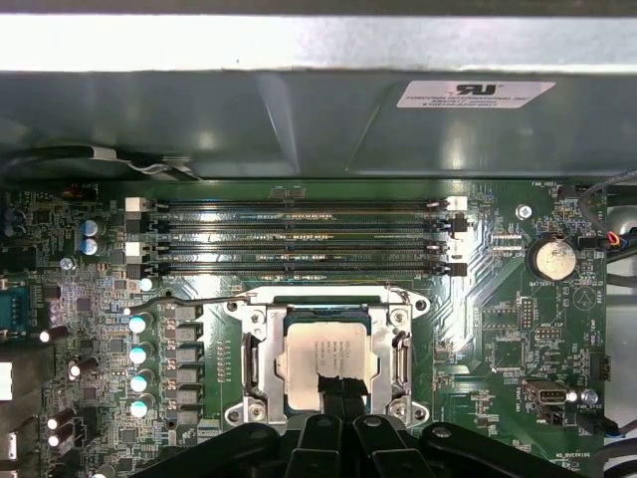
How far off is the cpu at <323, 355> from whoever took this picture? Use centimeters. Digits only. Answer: 19.2
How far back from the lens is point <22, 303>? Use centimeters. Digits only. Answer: 19.5
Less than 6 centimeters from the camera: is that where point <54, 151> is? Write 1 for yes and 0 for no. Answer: 0
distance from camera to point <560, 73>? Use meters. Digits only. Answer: 0.076
